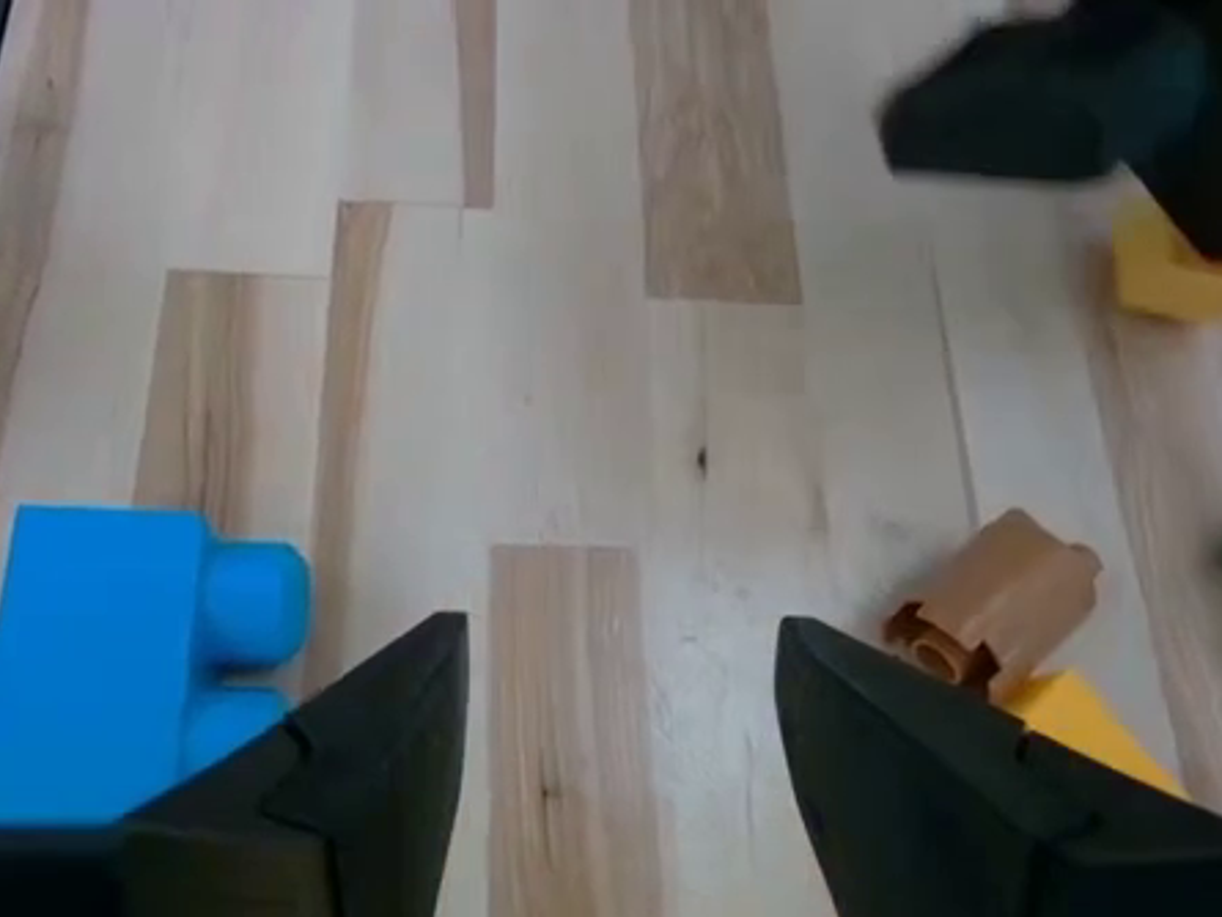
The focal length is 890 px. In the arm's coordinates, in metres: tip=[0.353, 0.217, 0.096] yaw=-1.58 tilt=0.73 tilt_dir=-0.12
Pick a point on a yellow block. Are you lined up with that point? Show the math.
Yellow block: at (1179, 286)
Spot straight below the gripper: (540, 738)
Offset right in the picture ~ 0.186 m
Offset up in the picture ~ 0.130 m
Picture right, in the arm's axes = (cos(yaw), sin(yaw)) = (cos(-1.58), sin(-1.58)) = (-0.009, -1.000)
Picture up, in the arm's axes = (-sin(yaw), cos(yaw)) = (1.000, -0.009)
Move = offset right * picture right + offset up * picture up = 0.186 * (-0.009, -1.000) + 0.130 * (1.000, -0.009) = (0.128, -0.187) m
New position = tip + move = (0.353, 0.217) + (0.128, -0.187) = (0.481, 0.030) m
Length of the move = sqrt(0.128**2 + (-0.187)**2) = 0.227 m
Lined up (within 0.02 m)? 0.227 >= 0.02, so no
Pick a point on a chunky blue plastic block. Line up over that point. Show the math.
Chunky blue plastic block: at (146, 605)
Spot straight below the gripper: (540, 738)
Offset right in the picture ~ -0.083 m
Offset up in the picture ~ 0.021 m
Picture right, in the arm's axes = (cos(yaw), sin(yaw)) = (cos(-1.58), sin(-1.58)) = (-0.009, -1.000)
Picture up, in the arm's axes = (-sin(yaw), cos(yaw)) = (1.000, -0.009)
Move = offset right * picture right + offset up * picture up = -0.083 * (-0.009, -1.000) + 0.021 * (1.000, -0.009) = (0.022, 0.083) m
New position = tip + move = (0.353, 0.217) + (0.022, 0.083) = (0.375, 0.300) m
Length of the move = sqrt(0.022**2 + 0.083**2) = 0.086 m
Lined up already (within 0.02 m)? 0.086 >= 0.02, so no
